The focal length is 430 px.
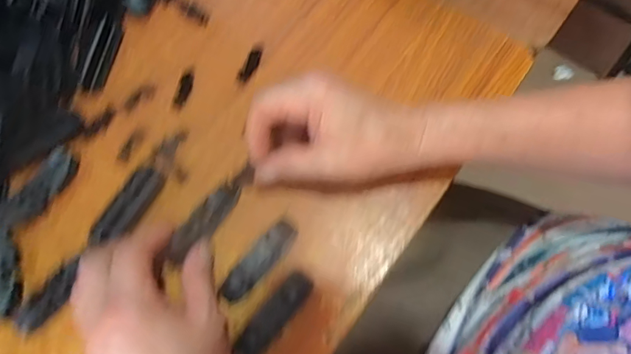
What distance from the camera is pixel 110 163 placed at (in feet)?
1.129

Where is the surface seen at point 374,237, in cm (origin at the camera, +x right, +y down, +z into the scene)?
(4.4, 4.6, 32.4)

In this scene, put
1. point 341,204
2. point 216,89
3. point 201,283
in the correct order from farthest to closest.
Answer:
point 216,89, point 341,204, point 201,283

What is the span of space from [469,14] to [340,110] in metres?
0.182

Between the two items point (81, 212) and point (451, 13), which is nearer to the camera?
point (81, 212)

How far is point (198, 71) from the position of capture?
1.190 feet

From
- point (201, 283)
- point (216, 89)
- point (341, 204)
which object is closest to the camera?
point (201, 283)

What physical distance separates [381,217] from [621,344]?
0.161 metres

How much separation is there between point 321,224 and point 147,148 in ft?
0.504

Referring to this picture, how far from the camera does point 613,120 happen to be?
0.279m

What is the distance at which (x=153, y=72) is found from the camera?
36.2 cm

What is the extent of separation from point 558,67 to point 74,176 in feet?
3.493

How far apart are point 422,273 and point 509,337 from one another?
103 millimetres

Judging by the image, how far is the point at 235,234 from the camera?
1.068ft

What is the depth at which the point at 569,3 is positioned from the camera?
1.224 ft

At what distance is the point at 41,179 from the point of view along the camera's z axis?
0.328 m

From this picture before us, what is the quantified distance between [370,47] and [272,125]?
134mm

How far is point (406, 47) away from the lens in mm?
371

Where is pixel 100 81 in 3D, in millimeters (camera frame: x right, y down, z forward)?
(-183, -81, 363)

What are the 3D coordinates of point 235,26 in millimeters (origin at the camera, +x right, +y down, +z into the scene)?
(-71, -133, 377)

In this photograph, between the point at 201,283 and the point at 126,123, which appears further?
the point at 126,123

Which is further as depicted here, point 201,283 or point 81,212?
point 81,212

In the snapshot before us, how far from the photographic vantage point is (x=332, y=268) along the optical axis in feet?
1.048
